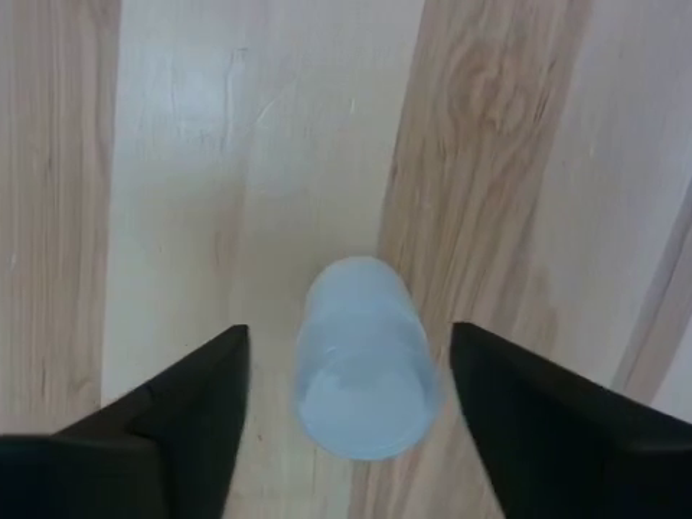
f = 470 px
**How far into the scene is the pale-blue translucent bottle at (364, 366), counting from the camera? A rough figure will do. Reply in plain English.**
The image puts the pale-blue translucent bottle at (364, 366) at a depth of 0.09 metres.

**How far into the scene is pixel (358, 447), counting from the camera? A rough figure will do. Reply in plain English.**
The image puts pixel (358, 447) at a depth of 0.09 metres.

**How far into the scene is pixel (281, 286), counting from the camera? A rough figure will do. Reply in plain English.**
The image puts pixel (281, 286) at a depth of 0.15 metres.

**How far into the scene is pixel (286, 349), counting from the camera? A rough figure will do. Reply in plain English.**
The image puts pixel (286, 349) at a depth of 0.16 metres.

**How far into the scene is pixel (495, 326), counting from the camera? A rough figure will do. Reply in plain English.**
The image puts pixel (495, 326) at a depth of 0.16 metres.

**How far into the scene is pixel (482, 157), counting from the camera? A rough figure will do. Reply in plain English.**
The image puts pixel (482, 157) at a depth of 0.15 metres.

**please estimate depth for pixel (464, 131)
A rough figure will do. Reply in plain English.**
The camera is separated from pixel (464, 131) by 0.14 metres.

